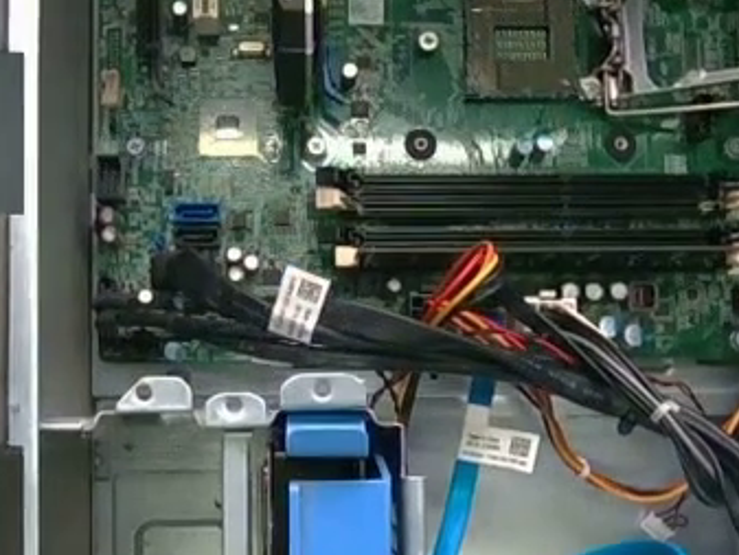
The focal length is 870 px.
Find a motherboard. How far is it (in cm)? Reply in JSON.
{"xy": [360, 38], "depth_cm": 32.2}
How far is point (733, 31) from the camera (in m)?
0.323
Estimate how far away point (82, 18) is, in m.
0.306
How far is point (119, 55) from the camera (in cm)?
32.0
